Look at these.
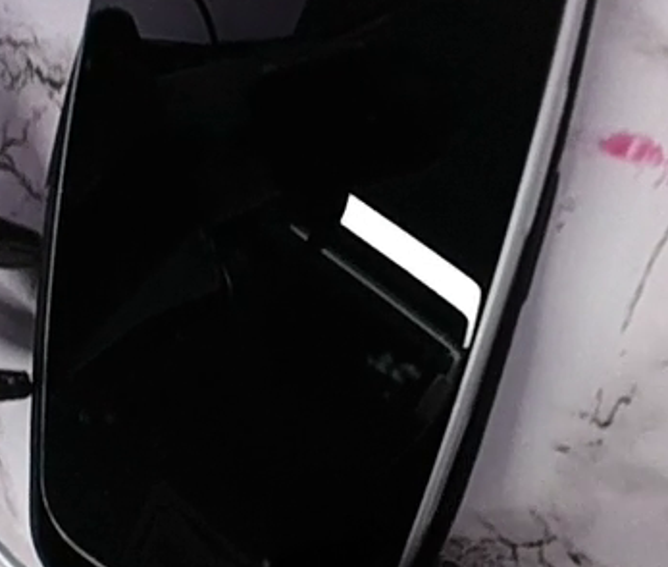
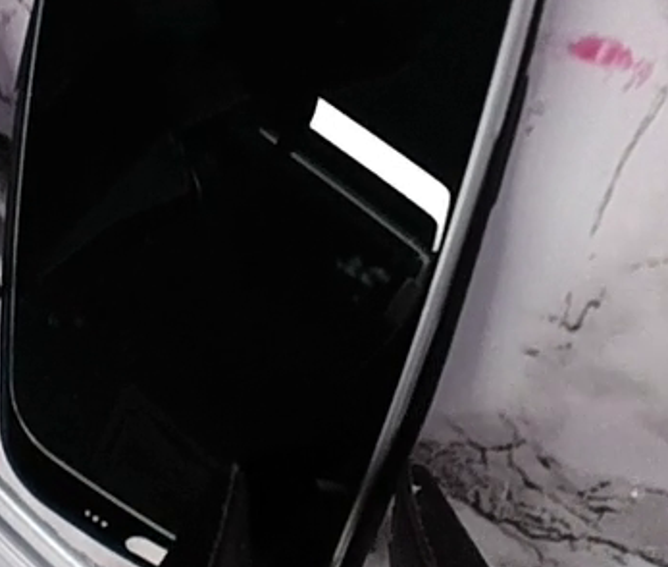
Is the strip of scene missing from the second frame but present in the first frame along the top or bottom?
top

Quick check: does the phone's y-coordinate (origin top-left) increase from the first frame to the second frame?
no

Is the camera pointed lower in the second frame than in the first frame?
yes

